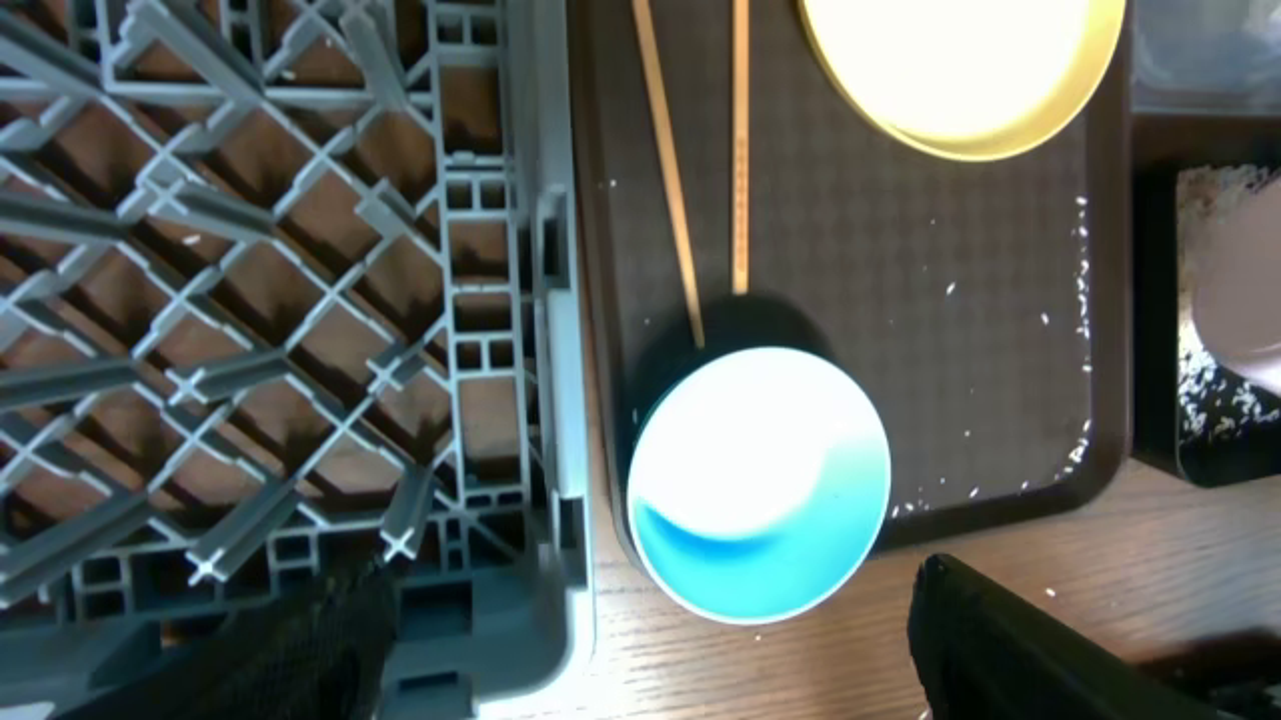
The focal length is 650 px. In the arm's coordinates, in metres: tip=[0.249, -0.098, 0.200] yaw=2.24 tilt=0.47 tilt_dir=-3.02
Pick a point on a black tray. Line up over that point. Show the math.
Black tray: at (887, 223)
Where the gripper would land: (547, 445)
Gap right in the picture ≈ 0.182 m
Gap up in the picture ≈ 0.092 m
Picture right, in the arm's axes = (cos(yaw), sin(yaw)) = (cos(2.24), sin(2.24)) = (-0.620, 0.784)
Picture up, in the arm's axes = (-sin(yaw), cos(yaw)) = (-0.784, -0.620)
Move = gap right × picture right + gap up × picture up = 0.182 × (-0.620, 0.784) + 0.092 × (-0.784, -0.620) = (-0.185, 0.086) m
Goal = tip + move = (0.249, -0.098) + (-0.185, 0.086) = (0.064, -0.012) m
Distance to move = √((-0.185)² + 0.086²) = 0.204 m
Lined up before moving (within 0.02 m)? 0.204 ≥ 0.02, so no
